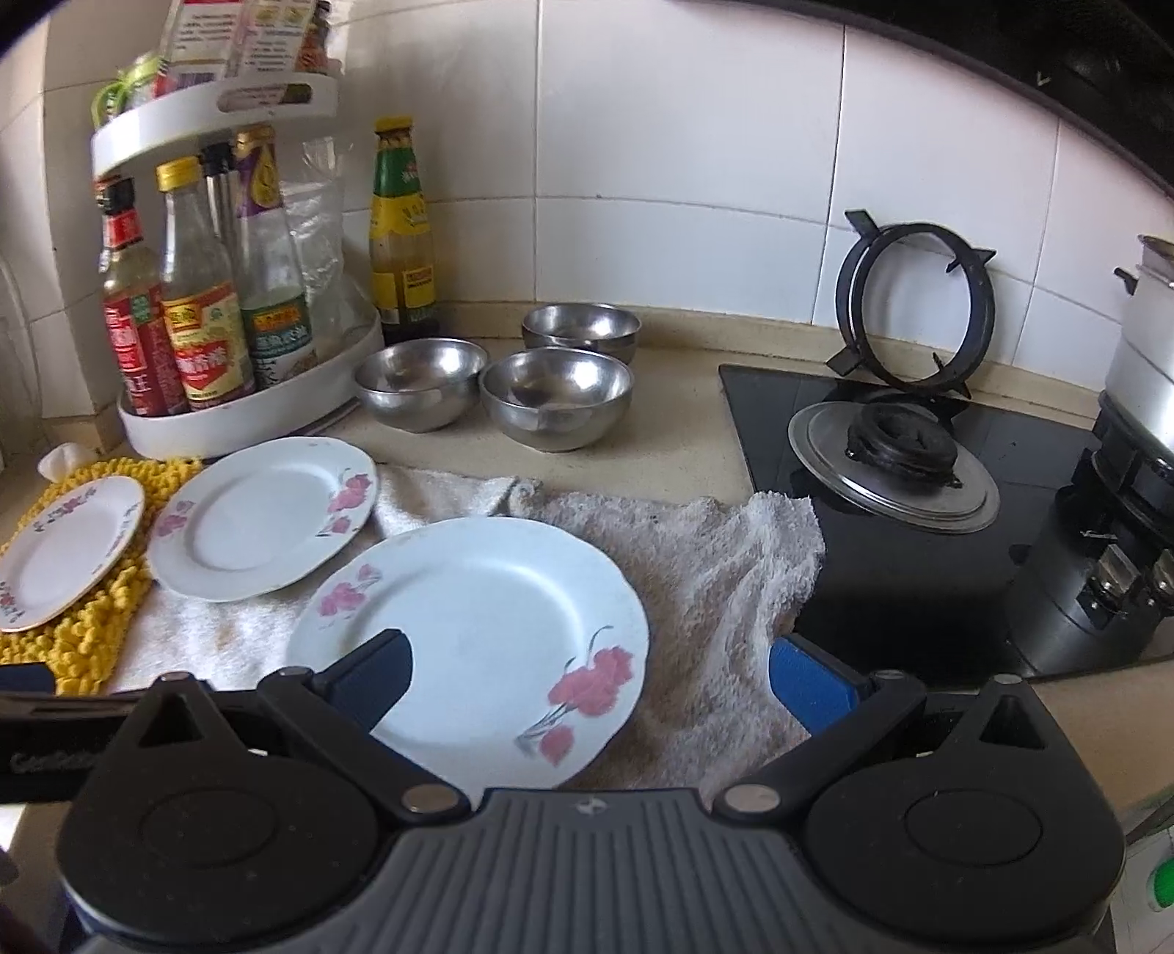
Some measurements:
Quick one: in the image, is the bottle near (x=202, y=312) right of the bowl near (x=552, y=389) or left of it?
left

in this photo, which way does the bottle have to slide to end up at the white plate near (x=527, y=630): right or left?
right

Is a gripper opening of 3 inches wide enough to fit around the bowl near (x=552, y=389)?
nope

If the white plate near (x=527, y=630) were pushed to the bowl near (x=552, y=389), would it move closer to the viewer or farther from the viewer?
farther

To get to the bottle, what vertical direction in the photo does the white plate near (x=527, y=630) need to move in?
up

